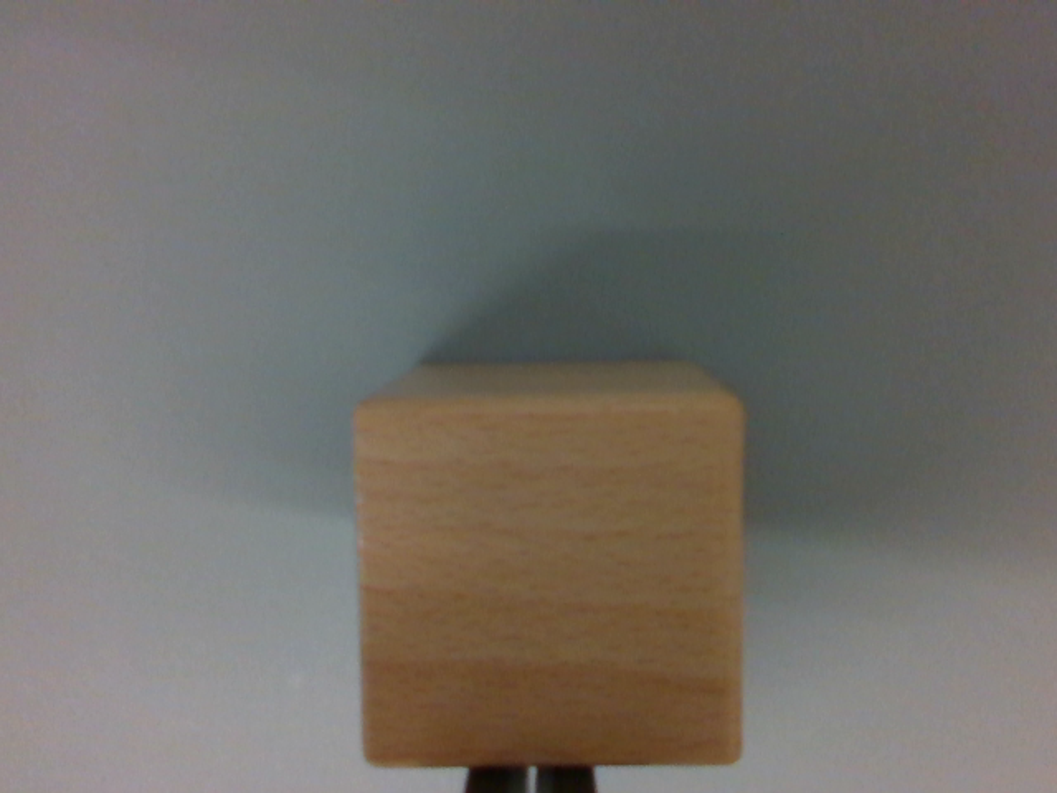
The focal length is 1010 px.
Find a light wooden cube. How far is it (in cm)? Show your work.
Position in the image: (549, 508)
Edges: (361, 567), (742, 561)
Size in the image = √((742 - 361)² + (567 - 561)²) = 381 px
Real size ≈ 4.1 cm
Depth = focal length · real size / size in the image = 1010 · 4.1 / 381 = 10.9 cm
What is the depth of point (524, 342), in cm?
15.3
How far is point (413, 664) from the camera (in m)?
0.11
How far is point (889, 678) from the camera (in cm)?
15.8
